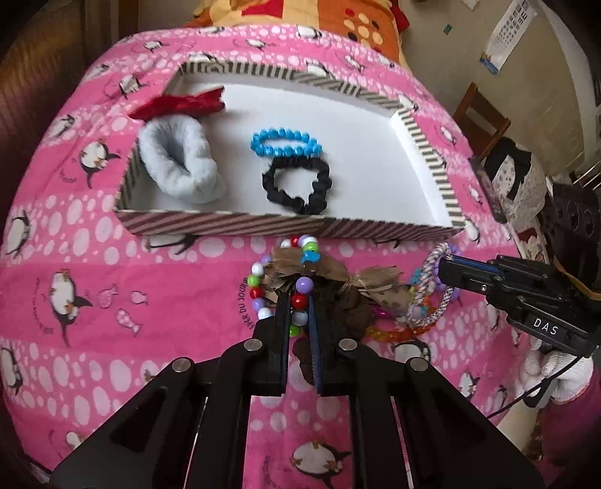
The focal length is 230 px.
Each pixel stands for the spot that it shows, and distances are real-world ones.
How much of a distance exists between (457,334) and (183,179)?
30.0 cm

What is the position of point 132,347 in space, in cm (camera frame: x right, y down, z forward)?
(-11.3, 6.9, 11.8)

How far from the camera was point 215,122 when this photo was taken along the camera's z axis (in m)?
0.209

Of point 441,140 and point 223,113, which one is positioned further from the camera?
point 441,140

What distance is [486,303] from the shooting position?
23.9 cm

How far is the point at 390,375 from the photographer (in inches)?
2.59

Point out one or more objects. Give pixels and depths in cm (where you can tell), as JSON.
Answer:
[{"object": "multicolored bead bracelet", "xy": [259, 292]}, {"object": "striped tray", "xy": [286, 226], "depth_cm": 16.3}, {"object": "pink blanket", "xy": [94, 301]}]

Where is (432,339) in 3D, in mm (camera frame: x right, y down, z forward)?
(136, 94, 191)

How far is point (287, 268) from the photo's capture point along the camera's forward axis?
0.435 ft

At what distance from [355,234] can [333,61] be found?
1.171 feet

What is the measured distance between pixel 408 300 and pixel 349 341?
0.107m

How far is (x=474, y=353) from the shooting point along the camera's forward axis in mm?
201

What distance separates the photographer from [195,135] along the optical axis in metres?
0.141

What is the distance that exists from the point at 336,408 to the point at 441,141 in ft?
1.551

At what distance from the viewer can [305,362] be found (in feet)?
0.467

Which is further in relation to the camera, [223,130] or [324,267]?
[223,130]

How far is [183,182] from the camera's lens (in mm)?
135

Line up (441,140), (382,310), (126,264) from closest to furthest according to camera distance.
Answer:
(126,264) < (382,310) < (441,140)
